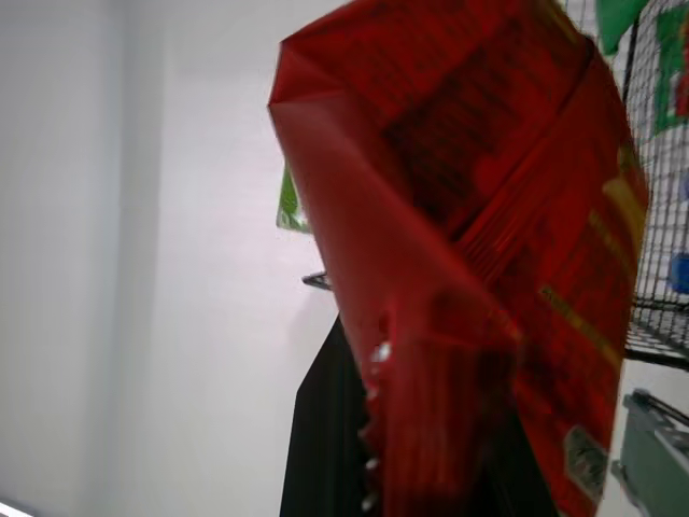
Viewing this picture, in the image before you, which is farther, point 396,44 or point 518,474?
point 396,44

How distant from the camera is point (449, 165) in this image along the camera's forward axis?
0.100m

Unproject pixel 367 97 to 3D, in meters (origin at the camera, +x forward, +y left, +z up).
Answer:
(0.087, -0.005, 0.033)

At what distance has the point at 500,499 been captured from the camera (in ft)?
0.201

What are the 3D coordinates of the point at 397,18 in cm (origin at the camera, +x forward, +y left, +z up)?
(9.0, -1.1, 5.2)

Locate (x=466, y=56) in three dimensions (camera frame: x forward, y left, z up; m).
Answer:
(0.105, -0.030, 0.051)

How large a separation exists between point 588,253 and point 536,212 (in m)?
0.023

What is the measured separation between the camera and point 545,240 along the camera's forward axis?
105mm

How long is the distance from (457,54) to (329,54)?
38mm

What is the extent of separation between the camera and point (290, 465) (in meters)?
0.064

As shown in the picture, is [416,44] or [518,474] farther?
[416,44]

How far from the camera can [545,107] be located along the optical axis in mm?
115

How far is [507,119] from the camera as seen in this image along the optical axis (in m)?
0.107

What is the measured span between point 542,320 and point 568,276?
0.049ft

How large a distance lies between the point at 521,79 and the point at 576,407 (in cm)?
8.5

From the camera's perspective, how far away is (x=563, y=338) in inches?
4.09

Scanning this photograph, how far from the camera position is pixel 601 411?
102 millimetres

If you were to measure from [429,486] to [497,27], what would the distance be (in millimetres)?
112

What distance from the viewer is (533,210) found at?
4.08 inches

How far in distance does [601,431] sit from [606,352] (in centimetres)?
2.2

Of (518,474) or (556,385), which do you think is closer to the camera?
(518,474)
